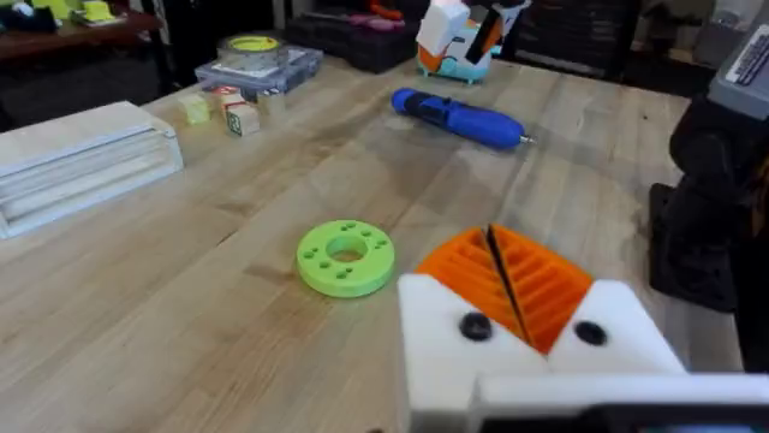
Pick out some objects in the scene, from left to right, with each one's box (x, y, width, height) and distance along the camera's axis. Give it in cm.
1. wooden block: [0, 102, 183, 136], 43.9 cm
2. wooden block: [179, 94, 31, 31], 60.4 cm
3. tape roll: [219, 34, 68, 37], 68.5 cm
4. wooden block: [227, 105, 33, 31], 58.2 cm
5. wooden block: [258, 89, 28, 32], 64.0 cm
6. green plastic ring: [297, 220, 98, 78], 40.9 cm
7. blue electric screwdriver: [392, 88, 140, 62], 58.4 cm

